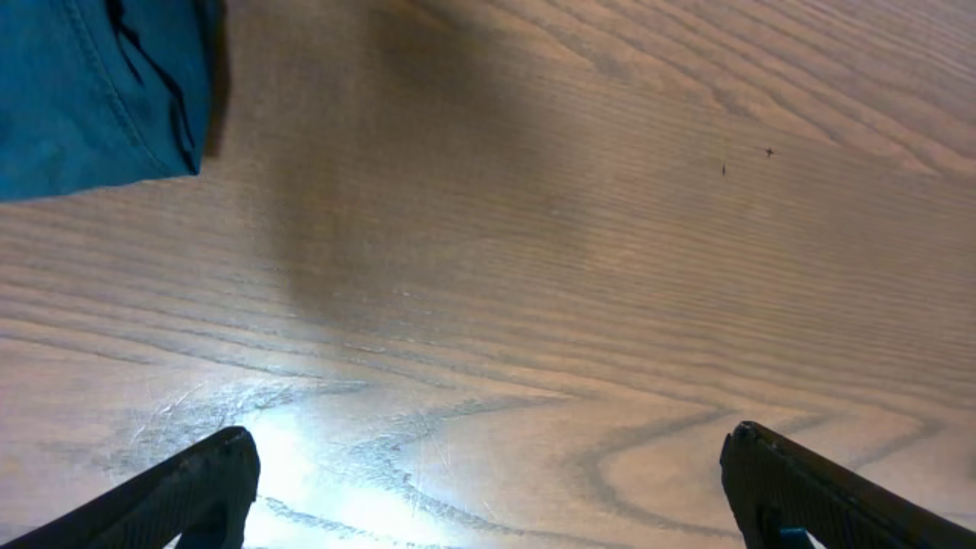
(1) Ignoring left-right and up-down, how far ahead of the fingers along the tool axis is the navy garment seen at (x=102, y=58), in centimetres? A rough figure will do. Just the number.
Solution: 12
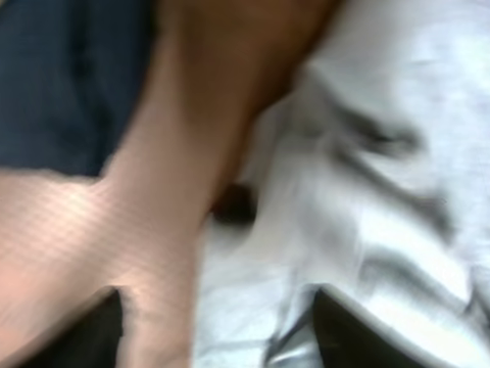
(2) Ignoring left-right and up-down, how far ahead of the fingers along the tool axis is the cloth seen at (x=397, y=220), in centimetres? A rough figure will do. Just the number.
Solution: 12
